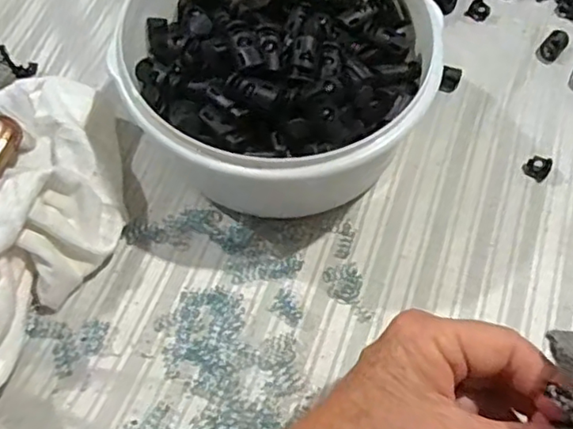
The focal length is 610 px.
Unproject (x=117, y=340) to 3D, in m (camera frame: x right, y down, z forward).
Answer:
(-0.083, 0.063, 0.312)

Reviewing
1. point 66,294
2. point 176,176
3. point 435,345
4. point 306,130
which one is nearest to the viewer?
point 435,345

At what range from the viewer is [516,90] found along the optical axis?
0.377m

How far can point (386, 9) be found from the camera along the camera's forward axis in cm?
33.2

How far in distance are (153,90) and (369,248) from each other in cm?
13.9

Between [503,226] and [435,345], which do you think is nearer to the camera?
[435,345]

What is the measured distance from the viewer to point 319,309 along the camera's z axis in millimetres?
317

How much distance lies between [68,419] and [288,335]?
0.361 feet

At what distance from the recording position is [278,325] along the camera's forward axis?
31.3 centimetres

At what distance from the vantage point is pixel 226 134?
0.932 ft

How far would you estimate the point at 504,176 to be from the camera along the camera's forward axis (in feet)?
1.150

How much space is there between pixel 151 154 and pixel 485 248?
20.0 centimetres

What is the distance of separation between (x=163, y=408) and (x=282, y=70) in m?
0.172

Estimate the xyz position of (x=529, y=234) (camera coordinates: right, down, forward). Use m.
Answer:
(0.139, 0.012, 0.334)

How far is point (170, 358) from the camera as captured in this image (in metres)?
0.307

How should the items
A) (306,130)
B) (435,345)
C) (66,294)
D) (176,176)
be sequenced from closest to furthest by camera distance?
(435,345), (306,130), (66,294), (176,176)

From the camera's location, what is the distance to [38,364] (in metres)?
0.308

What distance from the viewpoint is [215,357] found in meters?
0.306

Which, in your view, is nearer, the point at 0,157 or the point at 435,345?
the point at 435,345

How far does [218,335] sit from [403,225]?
0.117m

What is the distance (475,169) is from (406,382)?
0.174m

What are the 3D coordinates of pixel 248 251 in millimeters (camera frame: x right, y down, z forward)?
(-19, 20, 329)
